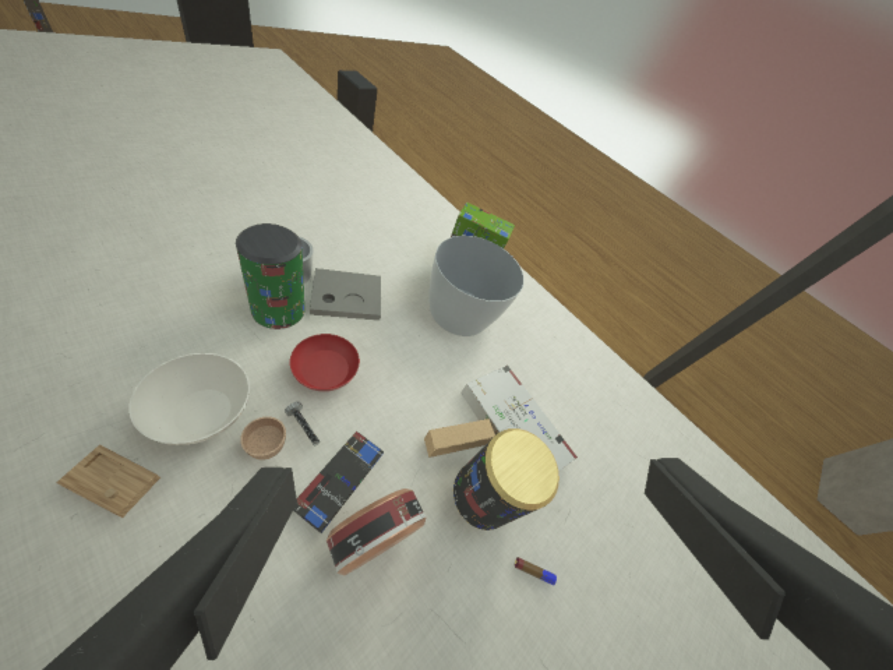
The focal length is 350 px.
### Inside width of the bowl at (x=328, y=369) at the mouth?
~7.8 cm

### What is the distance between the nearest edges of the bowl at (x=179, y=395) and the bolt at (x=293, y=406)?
~3.9 cm

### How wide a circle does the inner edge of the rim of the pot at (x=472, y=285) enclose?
~13.1 cm

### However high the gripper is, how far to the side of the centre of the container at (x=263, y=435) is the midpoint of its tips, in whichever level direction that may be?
~16.4 cm

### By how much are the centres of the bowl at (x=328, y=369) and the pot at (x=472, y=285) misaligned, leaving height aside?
~23.2 cm

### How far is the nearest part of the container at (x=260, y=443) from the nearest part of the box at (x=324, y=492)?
~4.7 cm

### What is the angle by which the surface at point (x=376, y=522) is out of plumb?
~81°

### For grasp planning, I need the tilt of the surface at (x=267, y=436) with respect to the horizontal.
~0°

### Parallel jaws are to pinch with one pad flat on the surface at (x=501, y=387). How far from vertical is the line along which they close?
~0°

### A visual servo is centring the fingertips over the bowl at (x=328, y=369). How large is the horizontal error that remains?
~22.3 cm

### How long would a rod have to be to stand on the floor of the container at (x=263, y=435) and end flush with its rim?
~1.6 cm

